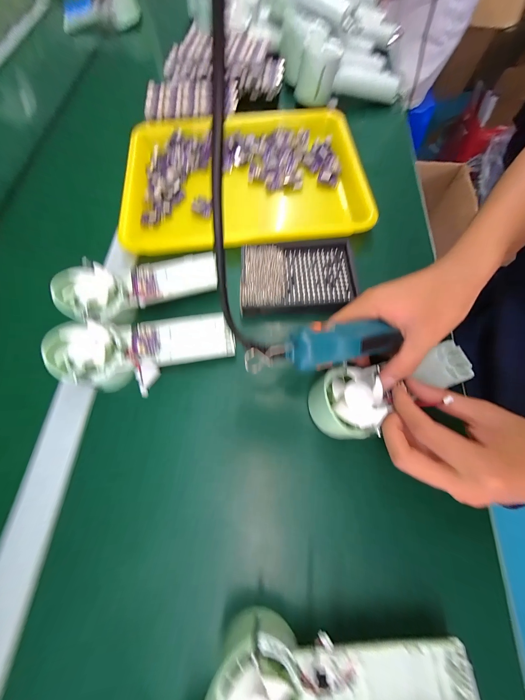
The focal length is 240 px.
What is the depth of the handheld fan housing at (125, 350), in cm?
25.1
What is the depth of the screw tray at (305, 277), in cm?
29.1
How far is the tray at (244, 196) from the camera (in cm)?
36.8
